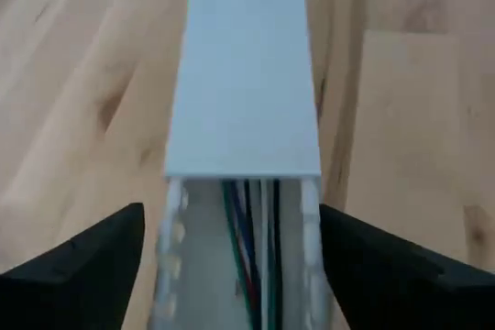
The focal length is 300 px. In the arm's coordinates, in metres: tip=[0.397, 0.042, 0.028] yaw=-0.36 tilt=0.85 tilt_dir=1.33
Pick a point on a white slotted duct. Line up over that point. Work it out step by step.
White slotted duct: pixel (240, 137)
Where the gripper would land: (235, 237)
Offset right in the picture ≈ 0.005 m
Offset up in the picture ≈ 0.022 m
Picture right, in the arm's axes = (cos(yaw), sin(yaw)) = (cos(-0.36), sin(-0.36)) = (0.936, -0.352)
Picture up, in the arm's axes = (-sin(yaw), cos(yaw)) = (0.352, 0.936)
Move = offset right · picture right + offset up · picture up = 0.005 · (0.936, -0.352) + 0.022 · (0.352, 0.936) = (0.012, 0.019) m
New position = tip + move = (0.397, 0.042) + (0.012, 0.019) = (0.409, 0.061) m
Length of the move = √(0.012² + 0.019²) = 0.022 m
Already lined up (within 0.02 m)? 0.022 ≥ 0.02, so no
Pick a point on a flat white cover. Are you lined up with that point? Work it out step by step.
Flat white cover: pixel (243, 92)
Where the gripper would land: (235, 237)
Offset right in the picture ≈ 0.008 m
Offset up in the picture ≈ 0.041 m
Picture right, in the arm's axes = (cos(yaw), sin(yaw)) = (cos(-0.36), sin(-0.36)) = (0.936, -0.352)
Picture up, in the arm's axes = (-sin(yaw), cos(yaw)) = (0.352, 0.936)
Move = offset right · picture right + offset up · picture up = 0.008 · (0.936, -0.352) + 0.041 · (0.352, 0.936) = (0.022, 0.036) m
New position = tip + move = (0.397, 0.042) + (0.022, 0.036) = (0.419, 0.078) m
Length of the move = √(0.022² + 0.036²) = 0.042 m
Lined up (within 0.02 m)? 0.042 ≥ 0.02, so no
